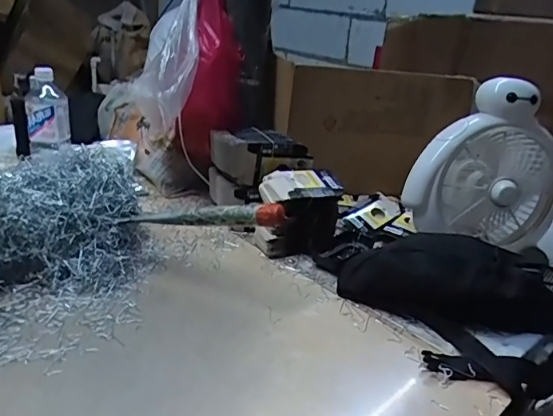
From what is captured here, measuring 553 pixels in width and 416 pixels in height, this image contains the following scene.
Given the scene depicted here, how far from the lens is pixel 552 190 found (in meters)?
0.720

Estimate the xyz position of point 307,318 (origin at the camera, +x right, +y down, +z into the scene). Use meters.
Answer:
(0.038, 0.136, 0.586)

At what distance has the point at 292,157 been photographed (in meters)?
0.747

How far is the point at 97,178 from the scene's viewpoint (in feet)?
2.093

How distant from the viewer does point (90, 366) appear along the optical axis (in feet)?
1.550

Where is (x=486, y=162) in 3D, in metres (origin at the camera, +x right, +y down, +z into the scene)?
(0.338, -0.074, 0.761)

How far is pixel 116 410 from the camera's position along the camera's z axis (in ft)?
1.409

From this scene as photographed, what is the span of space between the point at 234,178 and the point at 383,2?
7.030 feet

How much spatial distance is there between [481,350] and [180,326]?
1.113 ft

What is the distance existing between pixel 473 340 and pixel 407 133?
484mm

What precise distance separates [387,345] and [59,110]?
728mm

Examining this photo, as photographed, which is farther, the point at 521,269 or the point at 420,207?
the point at 420,207

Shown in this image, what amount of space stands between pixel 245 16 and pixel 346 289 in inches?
19.21

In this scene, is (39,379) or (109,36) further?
(109,36)

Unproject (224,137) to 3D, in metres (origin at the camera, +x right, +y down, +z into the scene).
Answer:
(-0.084, -0.113, 0.756)

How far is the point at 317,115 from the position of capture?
857 millimetres

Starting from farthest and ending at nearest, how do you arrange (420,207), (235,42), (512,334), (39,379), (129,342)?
(235,42)
(420,207)
(512,334)
(129,342)
(39,379)

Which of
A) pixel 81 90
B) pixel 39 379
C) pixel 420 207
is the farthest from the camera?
pixel 81 90

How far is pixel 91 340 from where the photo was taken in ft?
1.662

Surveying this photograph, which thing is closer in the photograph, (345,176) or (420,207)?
(420,207)

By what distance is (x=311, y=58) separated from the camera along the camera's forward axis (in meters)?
2.286

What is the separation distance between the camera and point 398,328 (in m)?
0.574

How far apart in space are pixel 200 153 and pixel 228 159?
11.1cm
